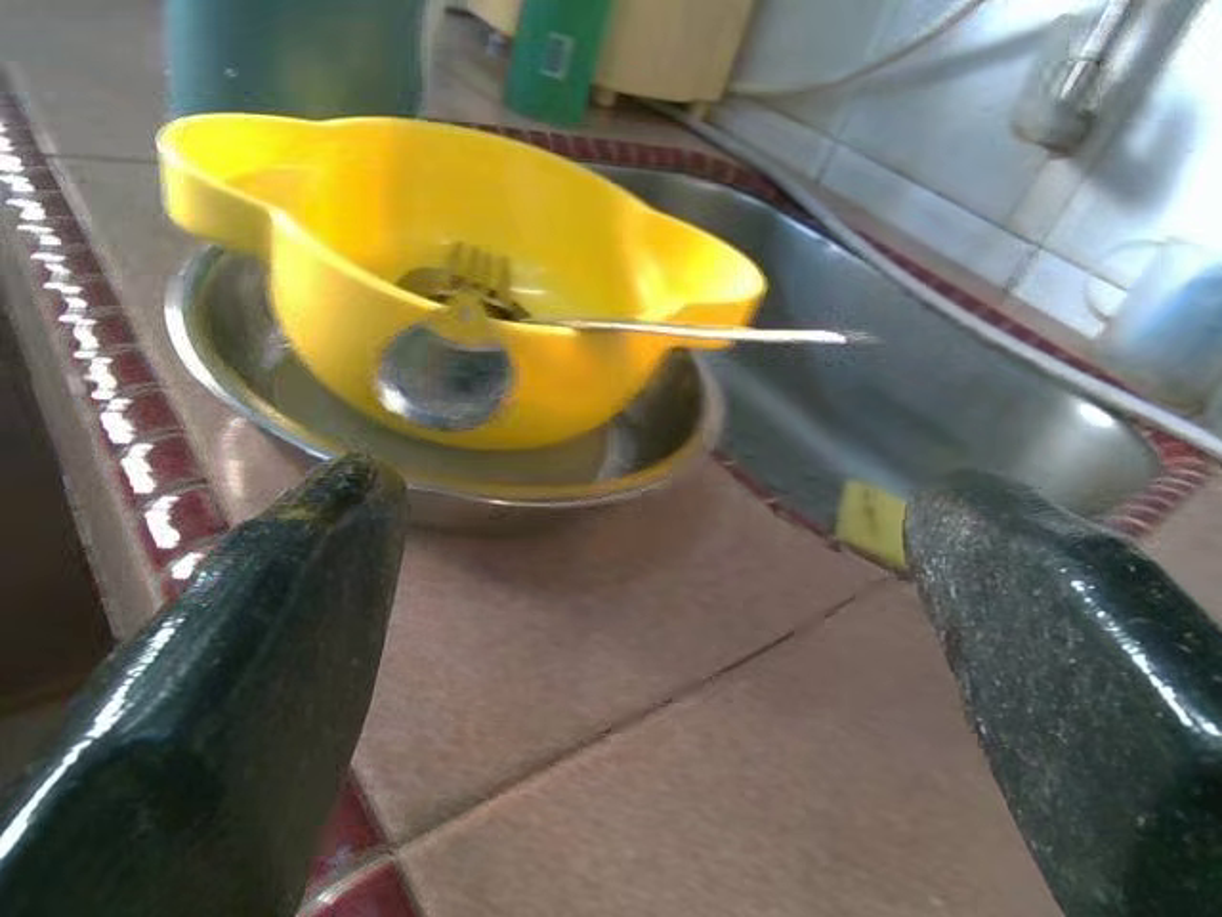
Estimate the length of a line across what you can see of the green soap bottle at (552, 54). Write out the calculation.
Real span: about 5.6 cm
Endpoints: (514, 45), (594, 65)
Span in the image = sqrt((594 - 514)^2 + (65 - 45)^2) = 82 px
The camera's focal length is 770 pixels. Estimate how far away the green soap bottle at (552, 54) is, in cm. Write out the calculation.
Depth = focal length * real span / span in the image = 770 * 5.6 / 82 = 52.6 cm
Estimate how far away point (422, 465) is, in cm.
18.0
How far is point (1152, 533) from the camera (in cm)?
31.4
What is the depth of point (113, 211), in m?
0.269
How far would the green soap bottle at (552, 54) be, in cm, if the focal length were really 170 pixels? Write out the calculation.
Depth = focal length * real span / span in the image = 170 * 5.6 / 82 = 11.6 cm
